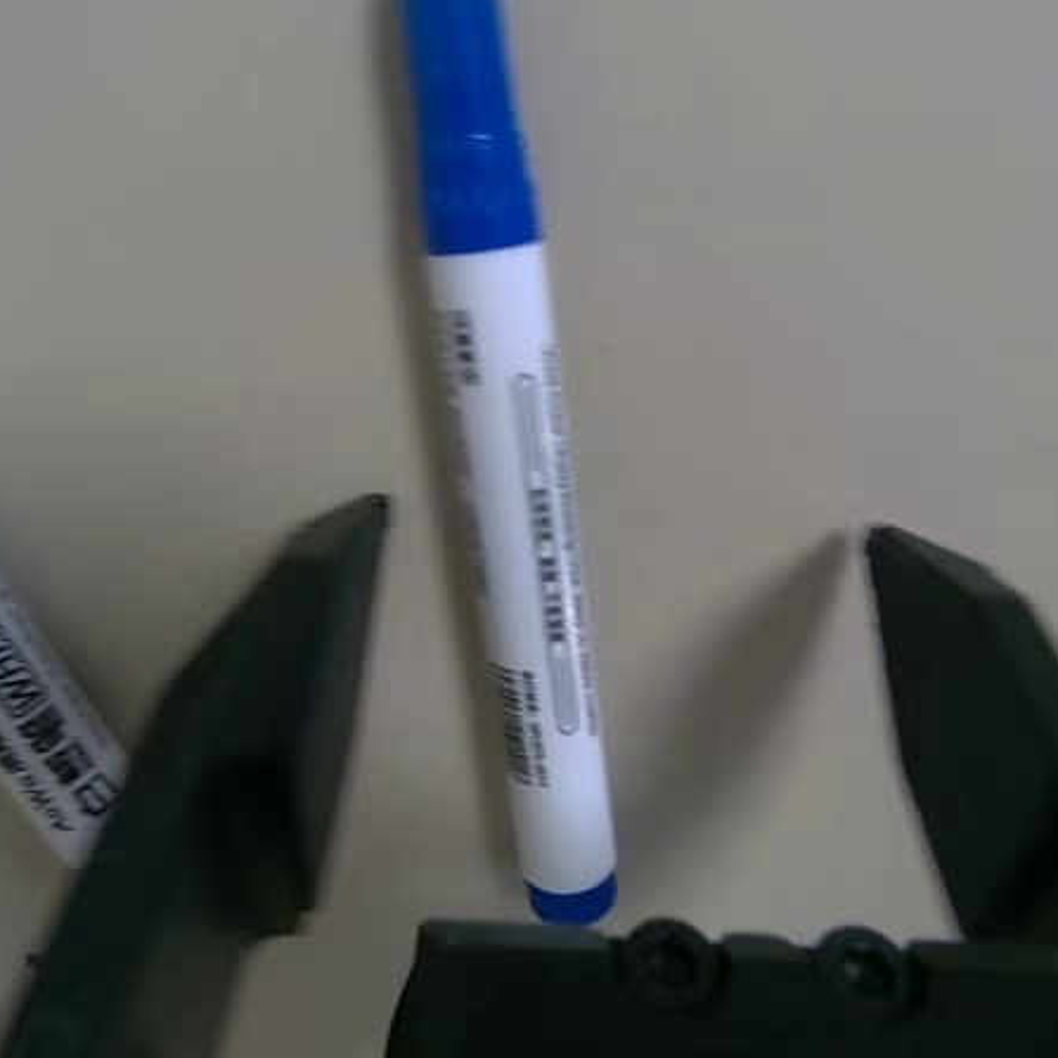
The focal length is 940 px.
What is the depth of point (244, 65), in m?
0.11
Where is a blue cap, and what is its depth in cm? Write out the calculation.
Pixel: (469, 112)
Edges: (415, 93), (506, 81)
Span in pixels = sqrt((506 - 415)**2 + (93 - 81)**2) = 92 px
Real span ~ 1.1 cm
Distance from the camera = focal length * real span / span in pixels = 940 * 1.1 / 92 = 11.2 cm
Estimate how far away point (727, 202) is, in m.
0.12
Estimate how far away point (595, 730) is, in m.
0.14
